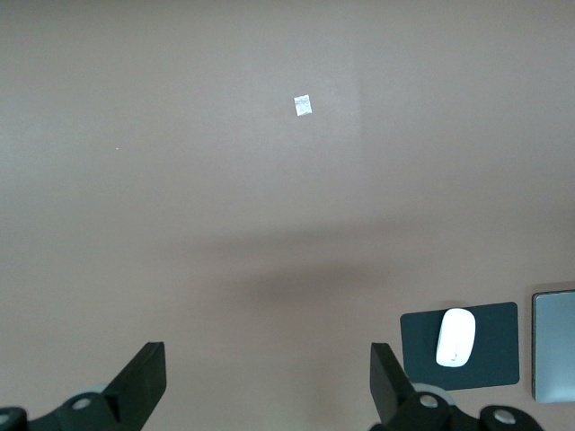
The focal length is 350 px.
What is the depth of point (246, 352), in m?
0.653
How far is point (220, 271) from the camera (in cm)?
62.5
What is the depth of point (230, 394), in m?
0.672
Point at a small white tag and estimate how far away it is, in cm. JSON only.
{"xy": [303, 105], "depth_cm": 56.8}
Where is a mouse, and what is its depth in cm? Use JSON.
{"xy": [456, 337], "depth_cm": 62.0}
